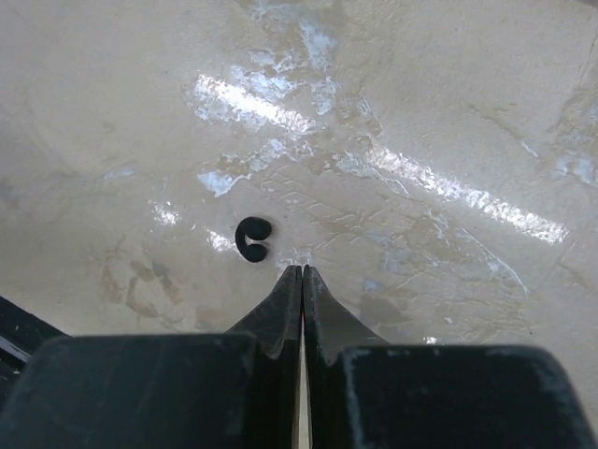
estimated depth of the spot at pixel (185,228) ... 232 mm
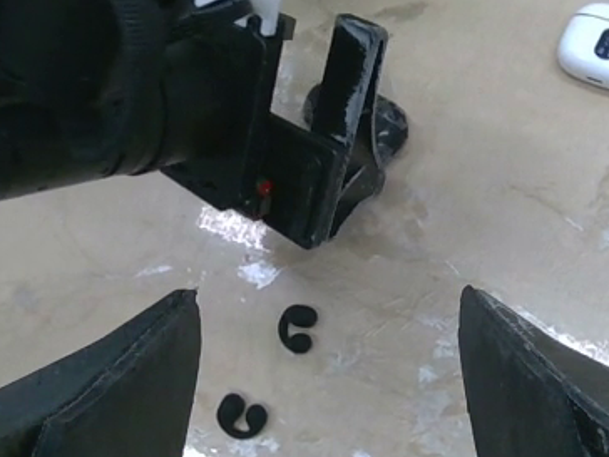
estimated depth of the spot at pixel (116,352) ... 104 mm
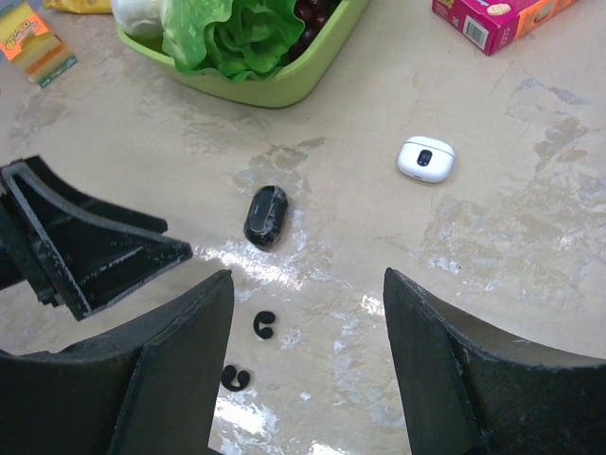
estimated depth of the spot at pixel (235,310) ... 378 mm
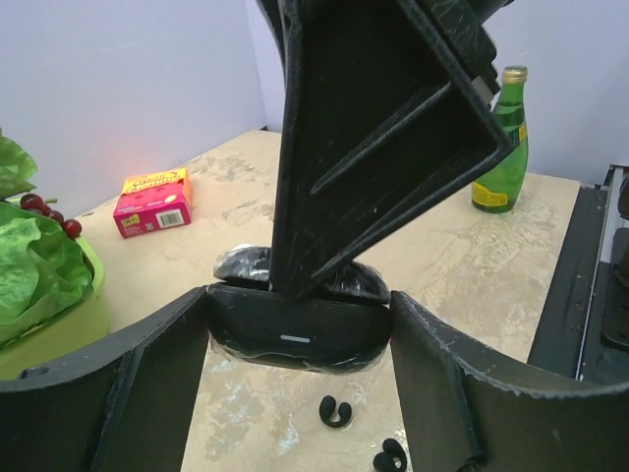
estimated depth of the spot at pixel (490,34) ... 597 mm
